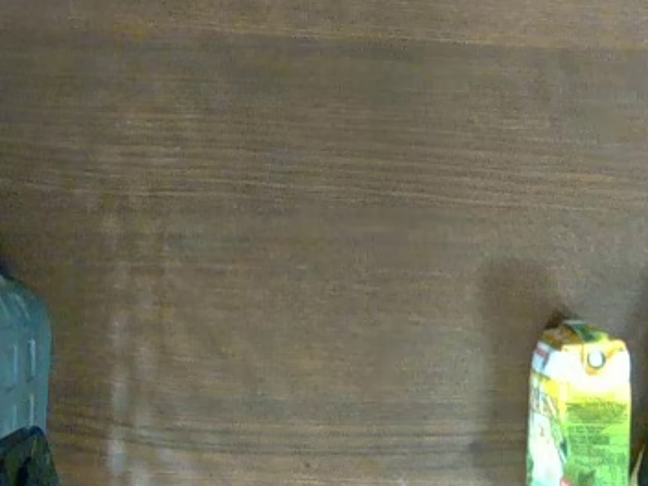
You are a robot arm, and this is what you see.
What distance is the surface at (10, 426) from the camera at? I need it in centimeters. 33
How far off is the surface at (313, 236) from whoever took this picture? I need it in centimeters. 39
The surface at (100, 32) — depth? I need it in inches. 16
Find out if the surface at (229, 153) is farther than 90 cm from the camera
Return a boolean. false
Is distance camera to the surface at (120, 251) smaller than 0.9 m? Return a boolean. true
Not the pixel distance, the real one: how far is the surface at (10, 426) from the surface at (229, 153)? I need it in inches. 8
